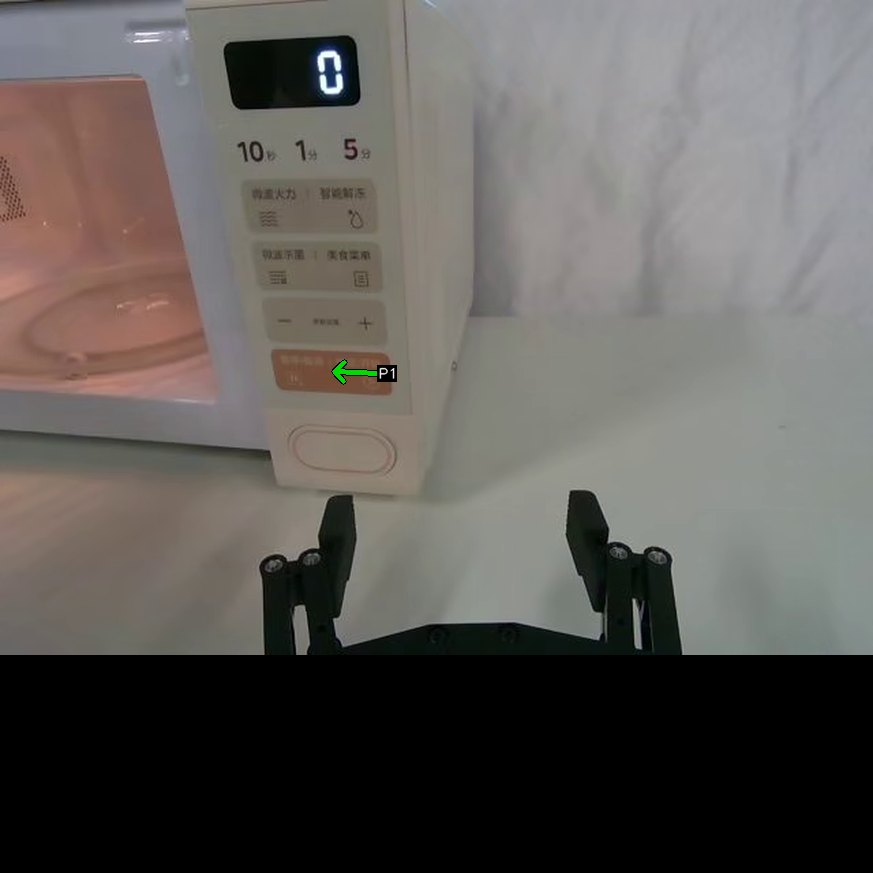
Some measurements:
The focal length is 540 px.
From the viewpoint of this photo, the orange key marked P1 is 25.7 centimetres away.
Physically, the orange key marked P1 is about 5.8 centimetres in length.
